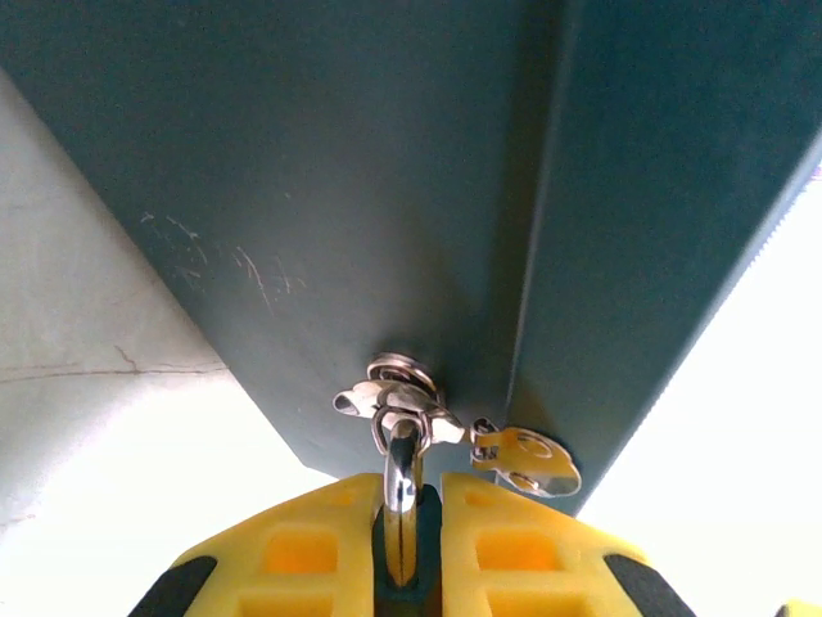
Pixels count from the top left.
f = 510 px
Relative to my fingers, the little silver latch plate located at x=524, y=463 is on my right.
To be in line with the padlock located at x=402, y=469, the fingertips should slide 1mm to the left.
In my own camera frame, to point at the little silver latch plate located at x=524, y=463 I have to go up.
